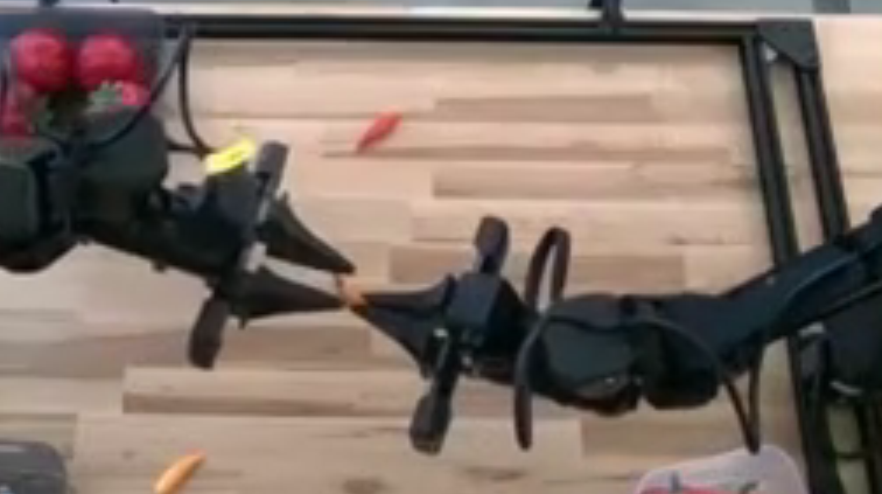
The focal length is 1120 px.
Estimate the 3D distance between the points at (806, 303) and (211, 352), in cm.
40.1
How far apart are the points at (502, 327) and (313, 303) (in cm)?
14.3
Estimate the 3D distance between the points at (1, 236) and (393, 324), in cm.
29.5
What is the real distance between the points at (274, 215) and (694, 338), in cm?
31.8
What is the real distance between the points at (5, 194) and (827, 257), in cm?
56.2
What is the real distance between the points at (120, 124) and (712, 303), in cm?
43.0
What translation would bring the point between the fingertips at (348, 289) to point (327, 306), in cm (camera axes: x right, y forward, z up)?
-1.6, -1.0, -1.2
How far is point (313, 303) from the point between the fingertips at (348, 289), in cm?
3.2
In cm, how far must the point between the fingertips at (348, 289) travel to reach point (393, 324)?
4.3
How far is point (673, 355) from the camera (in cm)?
79.4
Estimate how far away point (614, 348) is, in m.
0.73
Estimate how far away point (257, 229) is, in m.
0.86
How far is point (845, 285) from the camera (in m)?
0.71
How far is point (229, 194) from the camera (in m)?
0.78
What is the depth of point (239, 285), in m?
0.81
